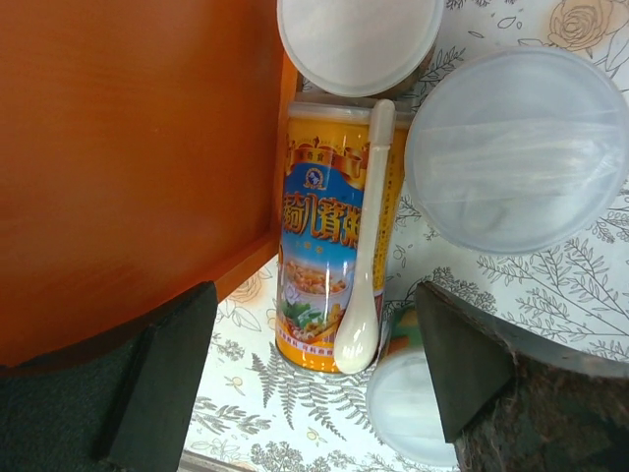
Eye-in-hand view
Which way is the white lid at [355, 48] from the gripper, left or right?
right

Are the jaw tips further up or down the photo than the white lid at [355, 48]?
down

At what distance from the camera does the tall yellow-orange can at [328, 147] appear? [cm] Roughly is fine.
17

